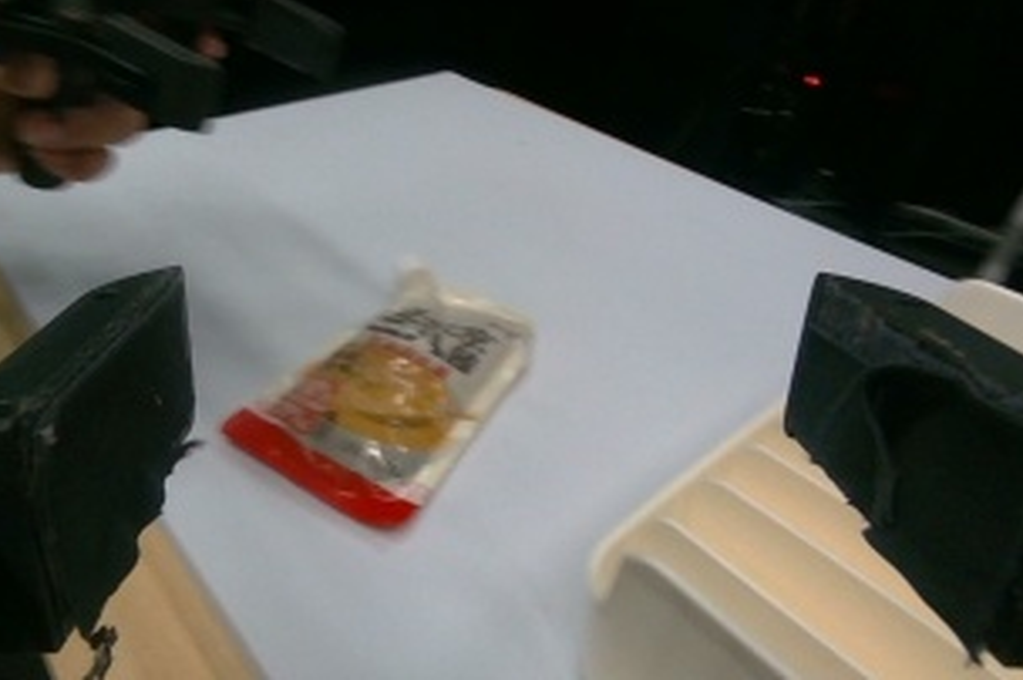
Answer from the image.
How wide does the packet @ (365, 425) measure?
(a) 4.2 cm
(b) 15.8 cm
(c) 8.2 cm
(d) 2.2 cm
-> c
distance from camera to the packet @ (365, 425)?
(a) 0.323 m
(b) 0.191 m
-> a
